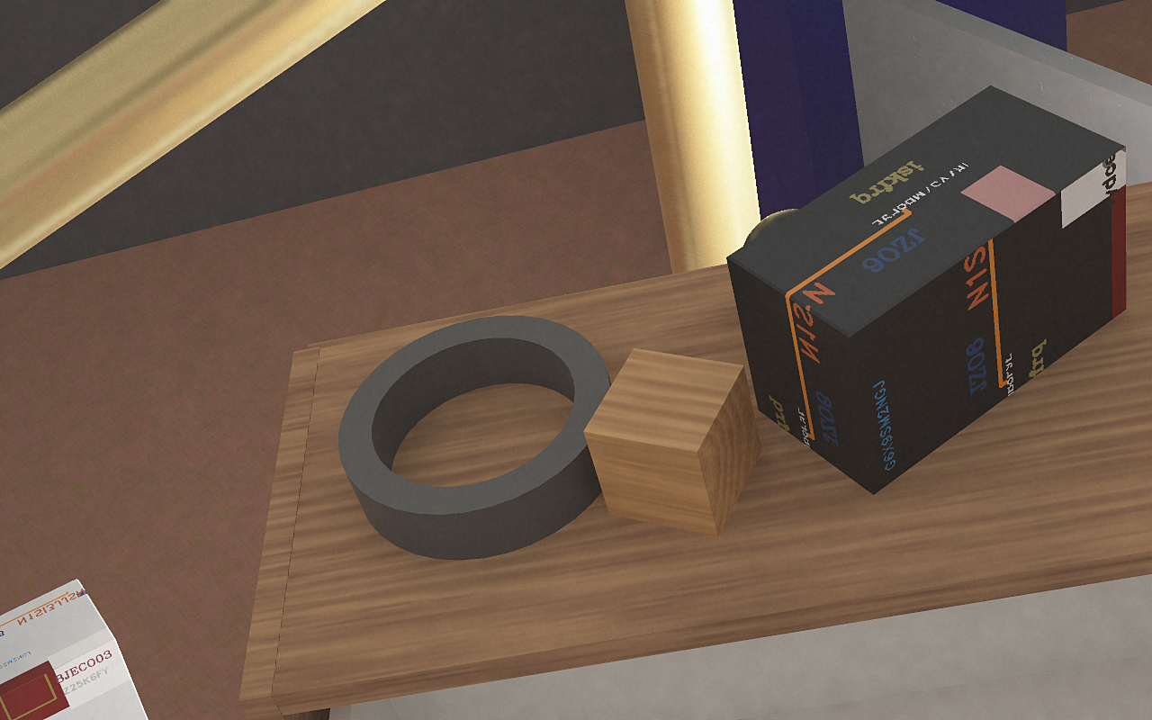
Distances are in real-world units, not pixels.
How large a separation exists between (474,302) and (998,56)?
70.21 inches

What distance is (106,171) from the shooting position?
2.516 ft

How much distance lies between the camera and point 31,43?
298.9cm

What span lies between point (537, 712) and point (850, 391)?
0.197m

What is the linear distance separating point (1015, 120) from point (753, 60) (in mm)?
1569

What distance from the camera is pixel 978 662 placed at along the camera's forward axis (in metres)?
0.618

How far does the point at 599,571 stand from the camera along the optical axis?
1.807 ft

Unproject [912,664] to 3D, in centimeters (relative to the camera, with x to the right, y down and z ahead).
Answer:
(12.7, 11.5, 61.8)

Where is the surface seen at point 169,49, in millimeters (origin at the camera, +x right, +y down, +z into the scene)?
(-189, -144, 760)

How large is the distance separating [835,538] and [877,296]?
0.084 meters

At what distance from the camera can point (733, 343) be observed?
24.40 inches

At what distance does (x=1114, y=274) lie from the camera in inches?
22.44

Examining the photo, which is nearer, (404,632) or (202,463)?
(404,632)

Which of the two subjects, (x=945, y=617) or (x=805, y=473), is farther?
(x=945, y=617)

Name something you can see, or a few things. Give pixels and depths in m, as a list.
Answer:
- box [933,283]: 0.512 m
- cube [674,440]: 0.529 m

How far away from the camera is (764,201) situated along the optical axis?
2.280m

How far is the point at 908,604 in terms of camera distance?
0.520m

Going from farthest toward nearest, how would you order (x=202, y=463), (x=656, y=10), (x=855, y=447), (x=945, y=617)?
(x=202, y=463), (x=656, y=10), (x=945, y=617), (x=855, y=447)
